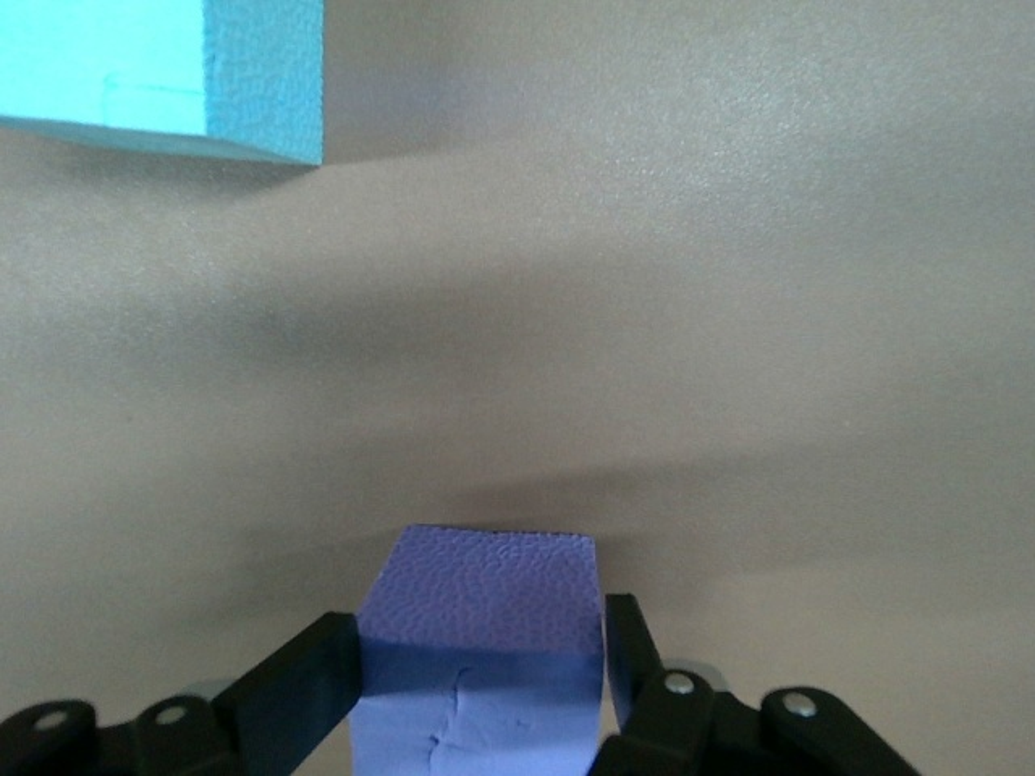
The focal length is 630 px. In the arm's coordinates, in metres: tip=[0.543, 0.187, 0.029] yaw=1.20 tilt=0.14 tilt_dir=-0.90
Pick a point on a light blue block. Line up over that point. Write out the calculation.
Light blue block: pixel (167, 76)
Going straight down, the gripper lands at: (480, 618)
Offset right in the picture ≈ -0.050 m
Offset up in the picture ≈ 0.126 m
Picture right, in the arm's axes = (cos(yaw), sin(yaw)) = (cos(1.20), sin(1.20)) = (0.362, 0.932)
Picture up, in the arm's axes = (-sin(yaw), cos(yaw)) = (-0.932, 0.362)
Move = offset right × picture right + offset up × picture up = -0.050 × (0.362, 0.932) + 0.126 × (-0.932, 0.362) = (-0.136, -0.001) m
New position = tip + move = (0.543, 0.187) + (-0.136, -0.001) = (0.407, 0.186) m
Length of the move = √((-0.136)² + (-0.001)²) = 0.136 m
Lined up before the move (within 0.02 m)? 0.136 ≥ 0.02, so no
